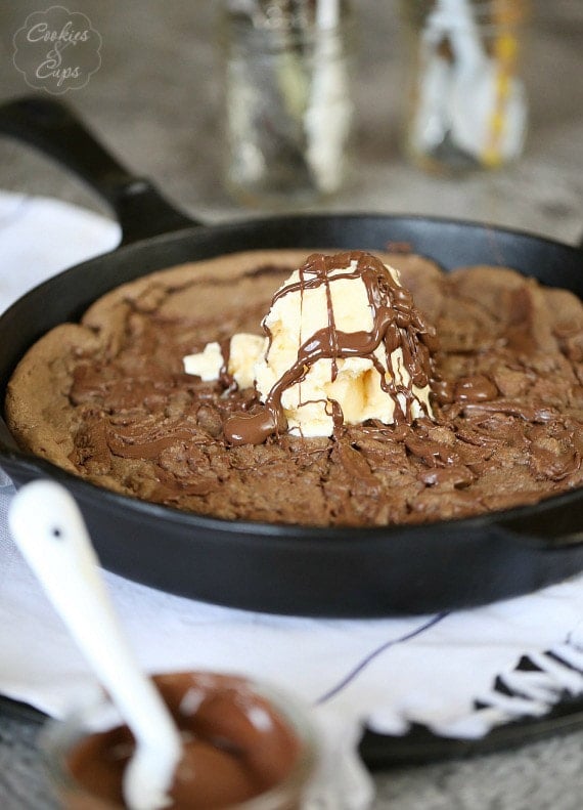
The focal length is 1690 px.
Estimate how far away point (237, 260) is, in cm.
74.8
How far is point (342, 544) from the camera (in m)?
0.538
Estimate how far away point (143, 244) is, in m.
0.747
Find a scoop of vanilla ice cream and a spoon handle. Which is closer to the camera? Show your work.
Scoop of vanilla ice cream: at (319, 375), depth: about 62.6 cm
Spoon handle: at (88, 607), depth: about 49.9 cm
Compare the depths: 49.9 < 62.6
Closer: spoon handle
